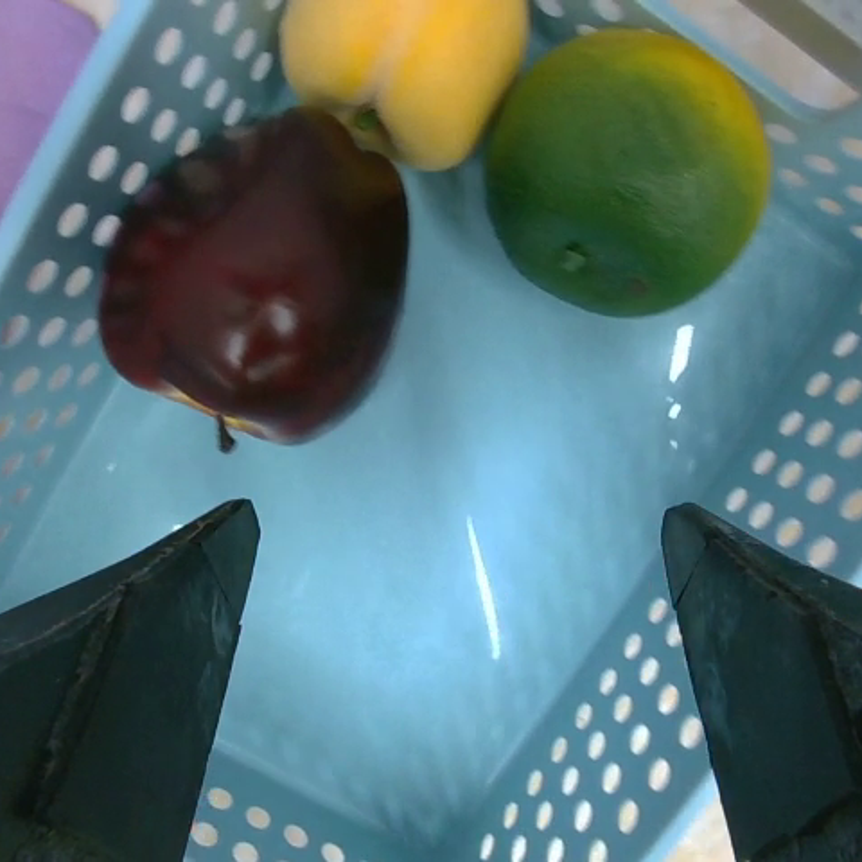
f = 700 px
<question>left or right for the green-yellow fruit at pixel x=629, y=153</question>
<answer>right</answer>
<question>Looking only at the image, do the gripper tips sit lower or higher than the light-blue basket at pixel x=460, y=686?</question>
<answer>higher</answer>
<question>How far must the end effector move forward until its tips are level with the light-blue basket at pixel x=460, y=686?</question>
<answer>approx. 12 millimeters</answer>
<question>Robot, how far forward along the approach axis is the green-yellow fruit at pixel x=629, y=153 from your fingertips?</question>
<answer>approx. 76 millimeters</answer>
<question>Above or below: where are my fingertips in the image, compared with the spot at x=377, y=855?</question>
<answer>above</answer>
